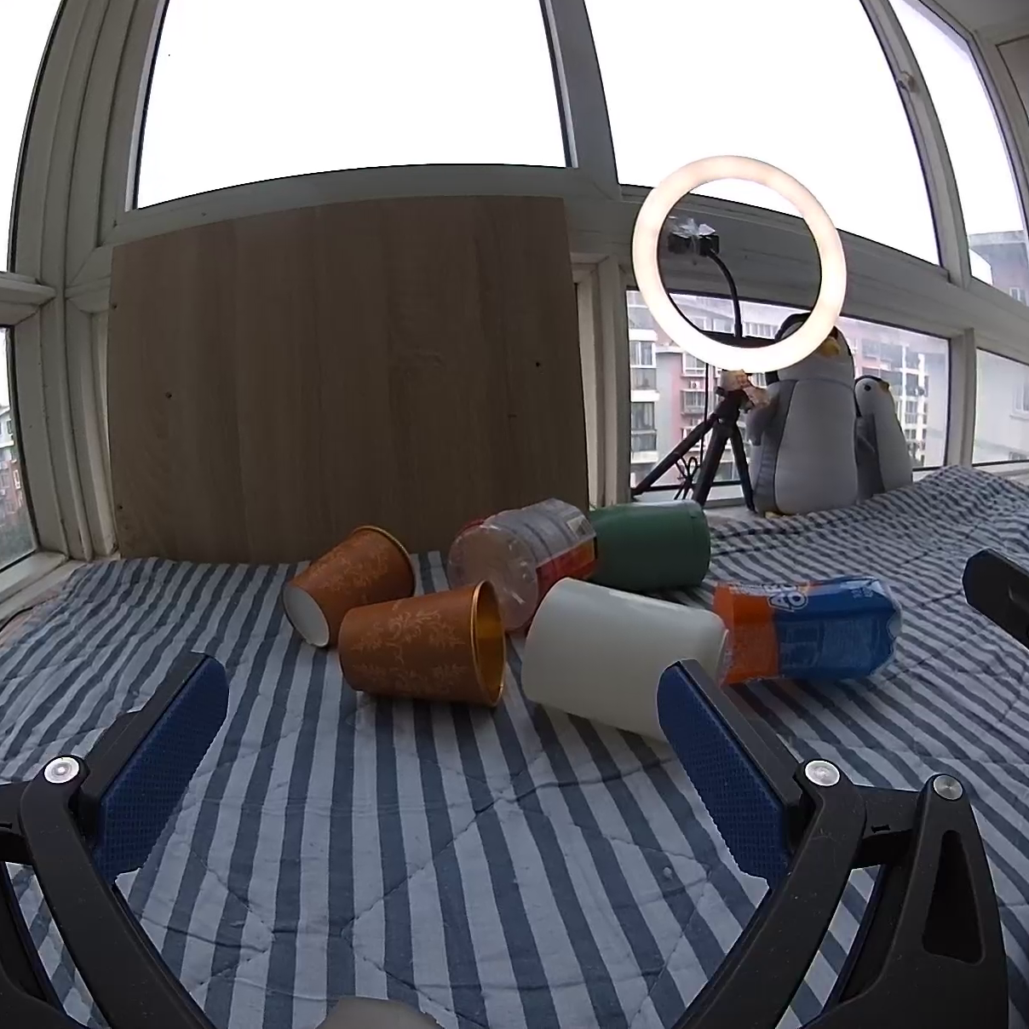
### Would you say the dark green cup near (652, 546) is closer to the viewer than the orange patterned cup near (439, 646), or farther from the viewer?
farther

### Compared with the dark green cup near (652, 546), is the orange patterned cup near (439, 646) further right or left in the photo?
left

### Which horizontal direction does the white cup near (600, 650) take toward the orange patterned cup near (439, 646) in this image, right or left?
left

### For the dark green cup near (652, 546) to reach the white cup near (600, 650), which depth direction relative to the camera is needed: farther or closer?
closer

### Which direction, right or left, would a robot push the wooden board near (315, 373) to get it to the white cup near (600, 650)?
right

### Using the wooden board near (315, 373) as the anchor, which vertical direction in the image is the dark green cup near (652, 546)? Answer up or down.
down

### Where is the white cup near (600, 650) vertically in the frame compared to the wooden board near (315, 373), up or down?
down

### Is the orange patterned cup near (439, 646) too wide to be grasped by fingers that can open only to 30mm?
yes

